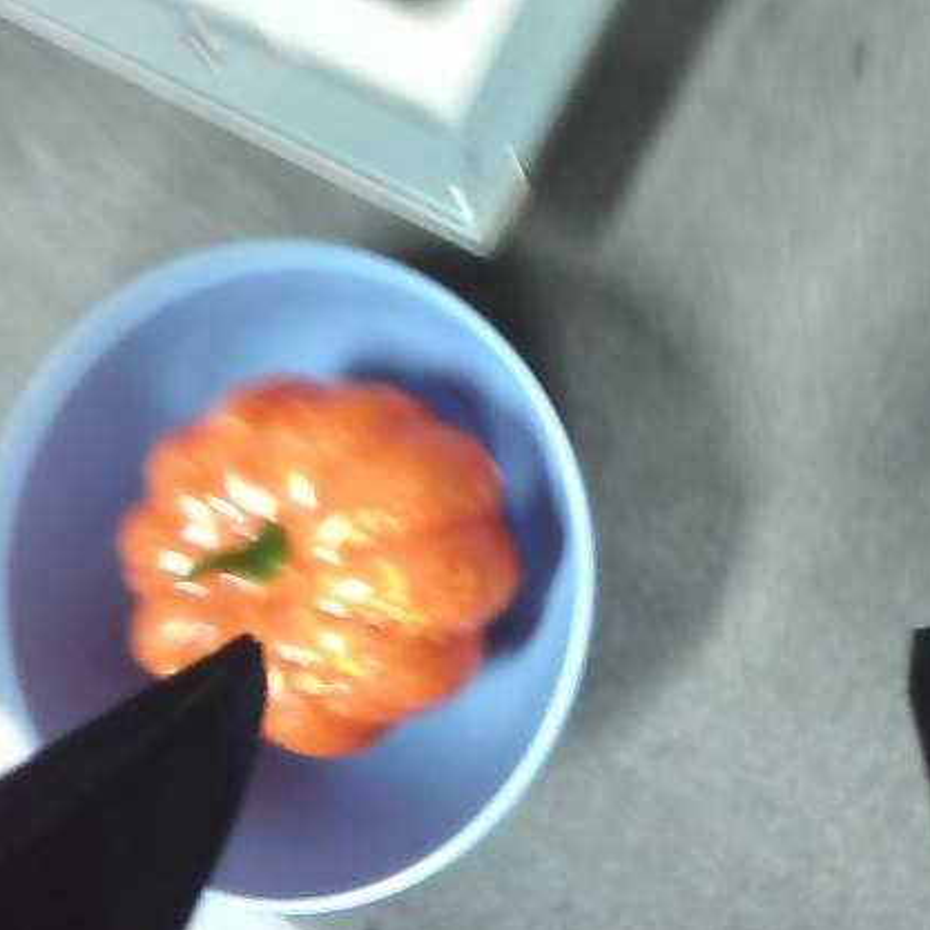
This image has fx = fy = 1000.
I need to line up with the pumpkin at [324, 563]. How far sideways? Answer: Left: 5.2 cm
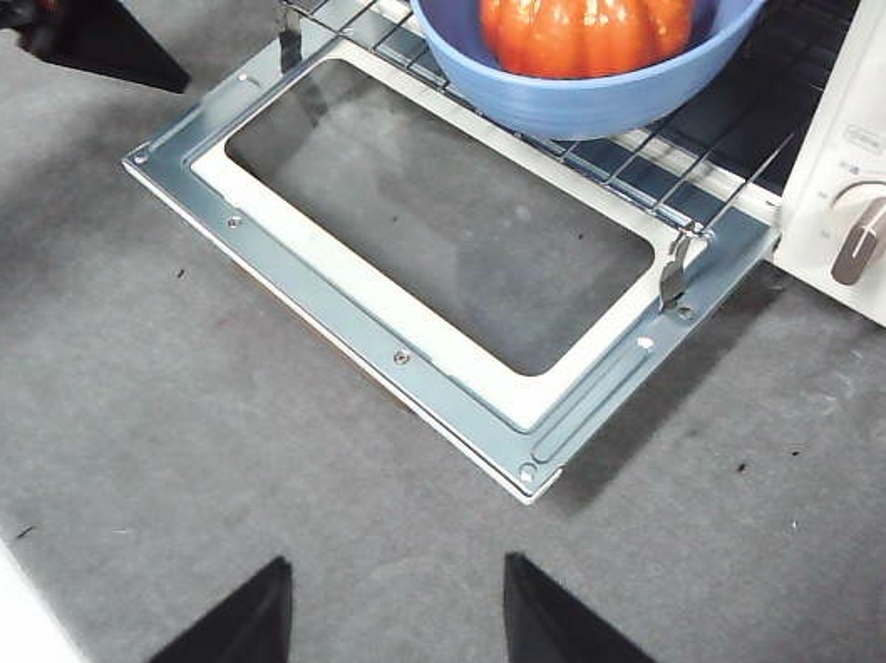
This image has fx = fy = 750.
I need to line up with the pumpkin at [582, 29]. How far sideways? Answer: Right: 6.9 cm
